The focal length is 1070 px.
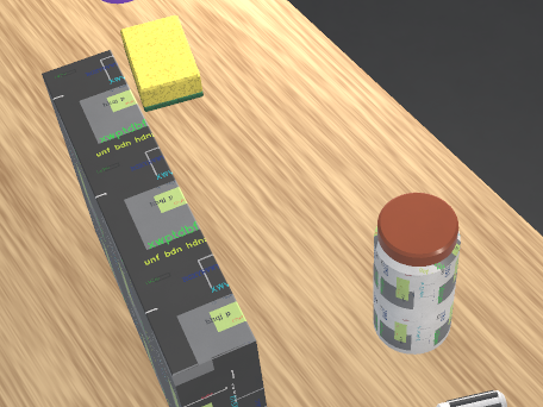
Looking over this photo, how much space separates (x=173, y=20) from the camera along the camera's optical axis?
105.3 cm

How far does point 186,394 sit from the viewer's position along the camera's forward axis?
64.7 centimetres

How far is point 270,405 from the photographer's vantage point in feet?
2.722

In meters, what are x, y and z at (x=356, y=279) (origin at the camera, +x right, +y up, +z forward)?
(0.071, -0.063, 0.893)

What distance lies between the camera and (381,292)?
31.28 inches

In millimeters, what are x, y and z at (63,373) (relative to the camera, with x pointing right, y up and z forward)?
(-165, -135, 860)

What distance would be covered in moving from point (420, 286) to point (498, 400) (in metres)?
0.112

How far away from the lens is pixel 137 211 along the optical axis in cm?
69.9

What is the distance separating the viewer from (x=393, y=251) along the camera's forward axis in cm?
74.4

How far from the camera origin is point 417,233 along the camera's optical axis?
29.44 inches

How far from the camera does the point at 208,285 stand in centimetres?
66.0

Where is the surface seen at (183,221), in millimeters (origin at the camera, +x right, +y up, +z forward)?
(-56, -12, 691)

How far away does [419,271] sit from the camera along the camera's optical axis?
75.0 centimetres
